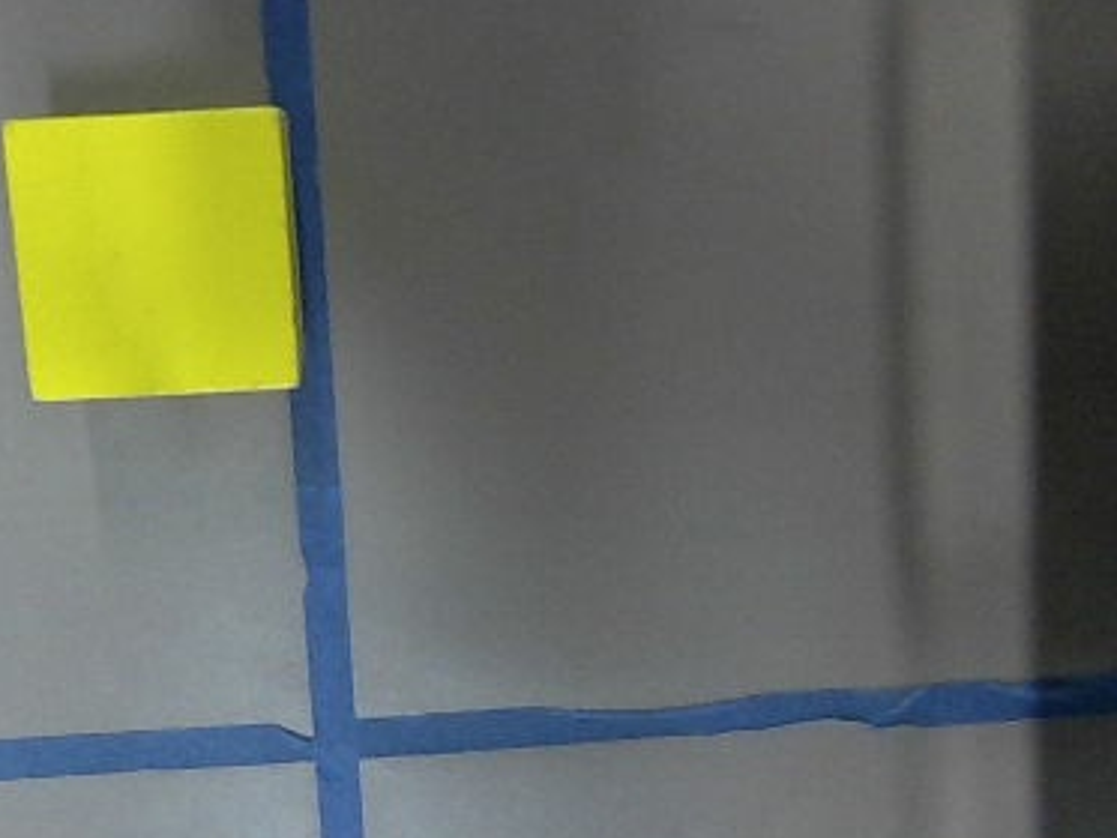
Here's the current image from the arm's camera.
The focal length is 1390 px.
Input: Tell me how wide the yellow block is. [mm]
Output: ~50 millimetres
